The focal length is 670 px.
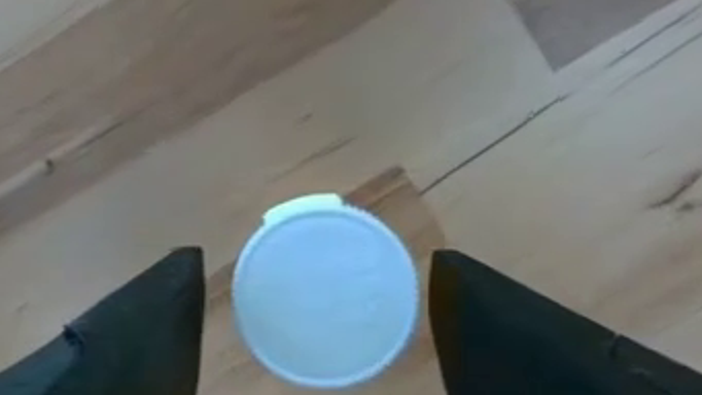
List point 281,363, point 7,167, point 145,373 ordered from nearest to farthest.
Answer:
1. point 145,373
2. point 281,363
3. point 7,167

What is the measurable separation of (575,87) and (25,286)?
145mm

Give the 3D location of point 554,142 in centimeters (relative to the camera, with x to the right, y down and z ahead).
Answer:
(4.9, -1.3, 16.8)

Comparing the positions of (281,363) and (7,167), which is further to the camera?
(7,167)

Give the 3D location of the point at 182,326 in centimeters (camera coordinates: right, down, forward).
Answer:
(-2.2, 1.6, 8.3)

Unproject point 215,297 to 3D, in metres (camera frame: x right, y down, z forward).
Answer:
(-0.034, 0.025, 0.165)

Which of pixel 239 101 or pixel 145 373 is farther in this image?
pixel 239 101

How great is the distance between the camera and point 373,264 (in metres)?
0.10

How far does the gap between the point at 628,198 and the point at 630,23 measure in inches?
1.66

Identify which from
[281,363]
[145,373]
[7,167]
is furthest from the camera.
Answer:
[7,167]

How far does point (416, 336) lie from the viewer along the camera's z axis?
0.17m

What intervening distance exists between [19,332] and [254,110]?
82 mm

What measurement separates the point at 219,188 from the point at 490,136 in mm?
68

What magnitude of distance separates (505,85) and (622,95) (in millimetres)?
28

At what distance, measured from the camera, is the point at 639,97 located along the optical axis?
169 mm

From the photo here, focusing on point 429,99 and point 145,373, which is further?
point 429,99

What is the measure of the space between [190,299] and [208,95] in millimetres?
85

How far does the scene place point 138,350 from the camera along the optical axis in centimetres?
6.8

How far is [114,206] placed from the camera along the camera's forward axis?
0.531 feet

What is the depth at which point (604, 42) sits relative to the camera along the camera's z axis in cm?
16.7

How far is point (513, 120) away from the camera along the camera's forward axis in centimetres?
16.7

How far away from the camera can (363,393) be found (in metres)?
0.17

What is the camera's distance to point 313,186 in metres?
0.17
